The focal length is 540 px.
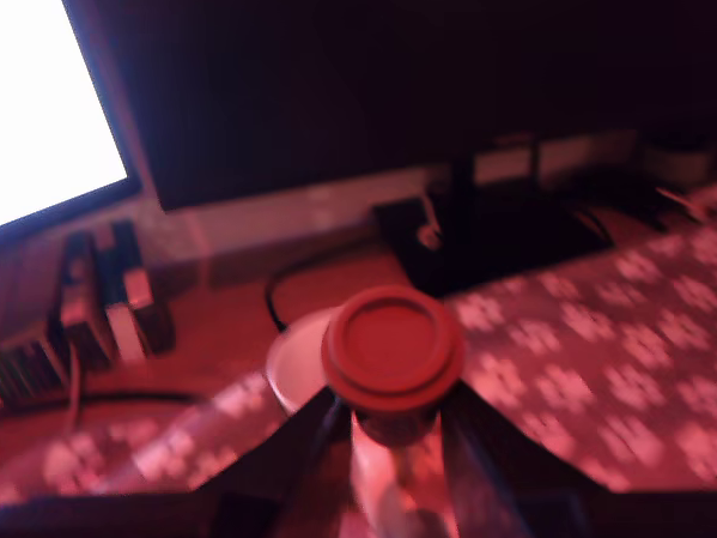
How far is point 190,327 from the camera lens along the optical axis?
446 millimetres

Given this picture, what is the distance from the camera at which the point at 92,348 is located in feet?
1.305

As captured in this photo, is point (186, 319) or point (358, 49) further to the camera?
point (186, 319)

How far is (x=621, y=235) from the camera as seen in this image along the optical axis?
0.493 m

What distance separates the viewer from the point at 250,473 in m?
0.083

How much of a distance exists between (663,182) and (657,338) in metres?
0.238

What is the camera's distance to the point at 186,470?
1.011ft

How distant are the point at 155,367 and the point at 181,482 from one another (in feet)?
0.410

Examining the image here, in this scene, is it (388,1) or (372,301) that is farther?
(388,1)

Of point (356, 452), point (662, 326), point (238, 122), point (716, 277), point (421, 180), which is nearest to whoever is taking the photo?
point (356, 452)

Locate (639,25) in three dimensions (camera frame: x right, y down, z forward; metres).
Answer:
(0.202, -0.175, 0.385)

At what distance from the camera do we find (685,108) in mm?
435

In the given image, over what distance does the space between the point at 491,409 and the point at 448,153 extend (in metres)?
0.331

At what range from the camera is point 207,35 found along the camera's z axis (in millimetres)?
323

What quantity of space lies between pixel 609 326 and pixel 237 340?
0.903ft

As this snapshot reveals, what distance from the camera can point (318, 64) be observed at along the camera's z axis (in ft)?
1.145

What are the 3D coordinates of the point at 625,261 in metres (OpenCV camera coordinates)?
(0.217, -0.006, 0.436)
